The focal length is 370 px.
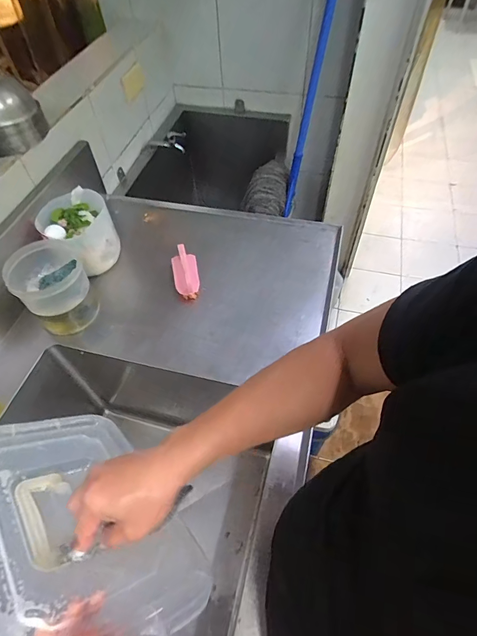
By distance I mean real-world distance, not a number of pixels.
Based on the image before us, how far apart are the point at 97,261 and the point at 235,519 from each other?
68.5 cm

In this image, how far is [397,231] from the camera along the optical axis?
6.233 ft

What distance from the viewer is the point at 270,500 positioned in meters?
0.58

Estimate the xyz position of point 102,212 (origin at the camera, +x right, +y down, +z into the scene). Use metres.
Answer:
(-0.308, -0.238, 0.834)

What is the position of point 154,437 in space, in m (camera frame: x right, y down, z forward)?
(-0.233, 0.331, 1.025)

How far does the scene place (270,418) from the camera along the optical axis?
389mm

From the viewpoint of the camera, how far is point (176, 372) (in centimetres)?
74.1

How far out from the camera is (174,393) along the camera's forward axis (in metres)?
0.84

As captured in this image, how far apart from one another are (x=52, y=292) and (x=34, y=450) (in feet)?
1.09

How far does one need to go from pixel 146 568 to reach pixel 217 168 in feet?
3.82

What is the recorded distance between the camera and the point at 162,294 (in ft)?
2.77

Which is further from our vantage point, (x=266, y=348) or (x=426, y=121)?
(x=426, y=121)

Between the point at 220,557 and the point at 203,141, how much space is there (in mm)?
1191

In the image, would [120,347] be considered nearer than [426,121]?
Yes

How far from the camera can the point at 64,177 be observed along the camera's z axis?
941 mm

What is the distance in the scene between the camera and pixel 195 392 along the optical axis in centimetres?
79.0

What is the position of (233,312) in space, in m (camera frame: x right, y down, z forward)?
(-0.011, -0.013, 0.829)

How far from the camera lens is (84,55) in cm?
110.3

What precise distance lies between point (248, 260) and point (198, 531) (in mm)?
642

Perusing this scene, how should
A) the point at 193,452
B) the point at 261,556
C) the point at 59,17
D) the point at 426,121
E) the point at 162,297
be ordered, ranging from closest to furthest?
the point at 193,452 → the point at 261,556 → the point at 162,297 → the point at 426,121 → the point at 59,17

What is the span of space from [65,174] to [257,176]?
60.5 cm

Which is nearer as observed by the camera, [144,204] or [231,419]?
[231,419]

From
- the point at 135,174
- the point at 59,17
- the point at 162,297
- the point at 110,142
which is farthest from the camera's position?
the point at 59,17
